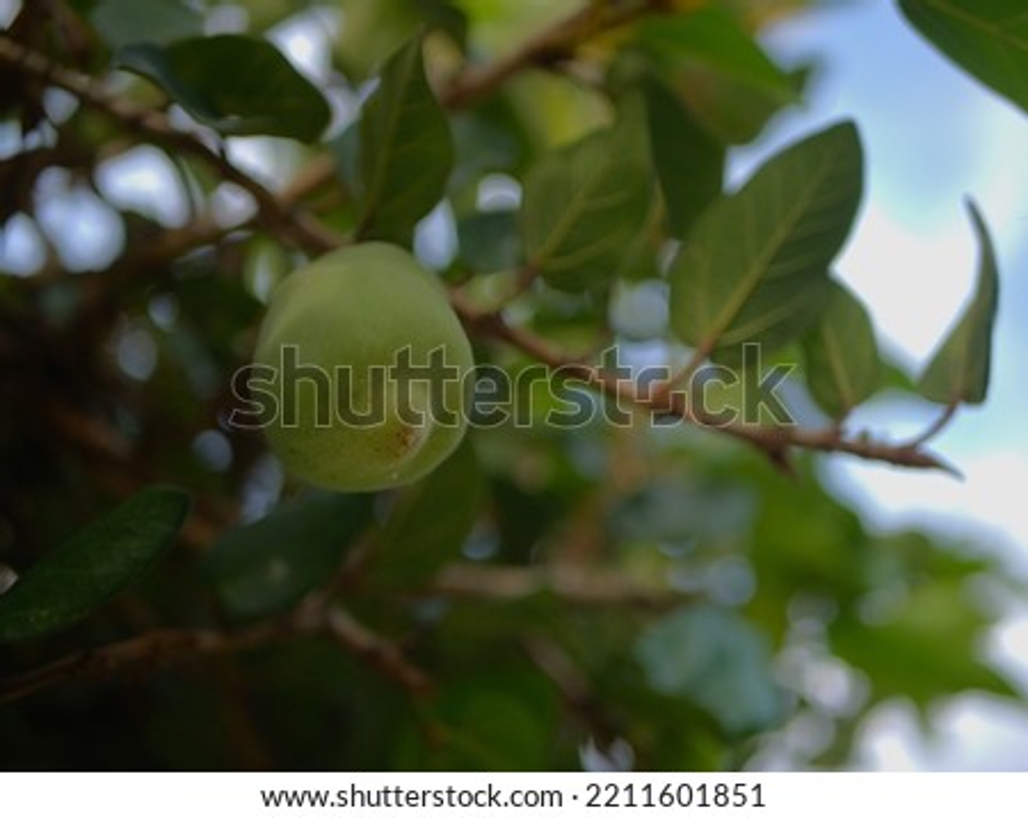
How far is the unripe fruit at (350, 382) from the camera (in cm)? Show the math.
Edges: (362, 243), (362, 492)
Physical size: about 4.2 cm
Size in the image = 492 - 243 = 249 px
Focal length: about 2650 px
Distance from the camera = focal length * physical size / size in the image = 2650 * 4.2 / 249 = 44.7 cm
